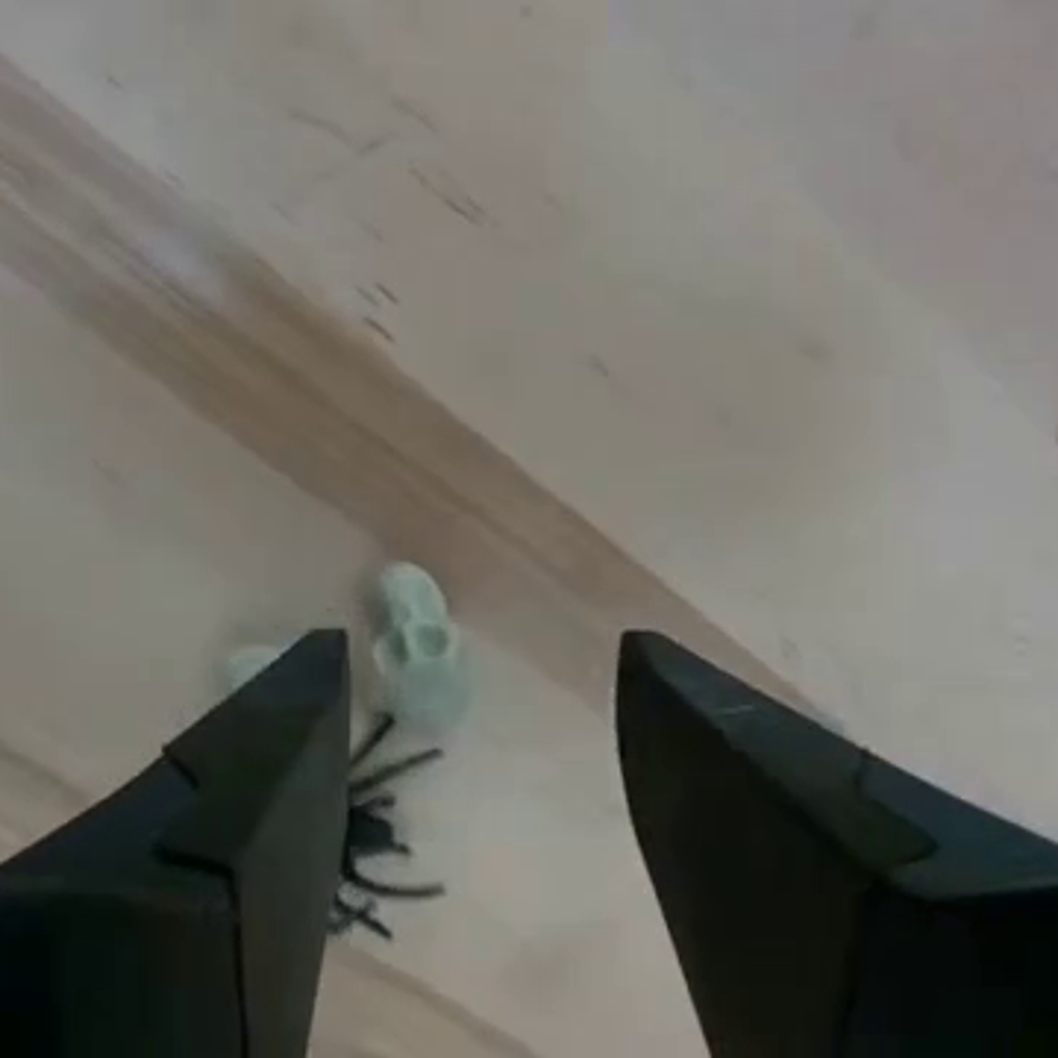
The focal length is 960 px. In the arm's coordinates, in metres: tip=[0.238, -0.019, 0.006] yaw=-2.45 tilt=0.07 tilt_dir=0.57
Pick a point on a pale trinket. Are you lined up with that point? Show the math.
Pale trinket: pixel (415, 624)
Going straight down, the gripper lands at: (504, 625)
Error right in the picture ≈ -0.011 m
Error up in the picture ≈ 0.000 m
Picture right, in the arm's axes = (cos(yaw), sin(yaw)) = (cos(-2.45), sin(-2.45)) = (-0.770, -0.638)
Picture up, in the arm's axes = (-sin(yaw), cos(yaw)) = (0.638, -0.770)
Move = error right × picture right + error up × picture up = -0.011 × (-0.770, -0.638) + 0.000 × (0.638, -0.770) = (0.008, 0.007) m
New position = tip + move = (0.238, -0.019) + (0.008, 0.007) = (0.246, -0.012) m
Distance to move = √(0.008² + 0.007²) = 0.011 m
Lined up (within 0.02 m)? 0.011 < 0.02, so yes
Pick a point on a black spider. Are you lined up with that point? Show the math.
Black spider: pixel (377, 830)
Going straight down, the gripper lands at: (504, 625)
Error right in the picture ≈ -0.017 m
Error up in the picture ≈ -0.030 m
Picture right, in the arm's axes = (cos(yaw), sin(yaw)) = (cos(-2.45), sin(-2.45)) = (-0.770, -0.638)
Picture up, in the arm's axes = (-sin(yaw), cos(yaw)) = (0.638, -0.770)
Move = error right × picture right + error up × picture up = -0.017 × (-0.770, -0.638) + (-0.030) × (0.638, -0.770) = (-0.006, 0.034) m
New position = tip + move = (0.238, -0.019) + (-0.006, 0.034) = (0.232, 0.015) m
Distance to move = √((-0.006)² + 0.034²) = 0.035 m
Lined up (within 0.02 m)? 0.035 ≥ 0.02, so no
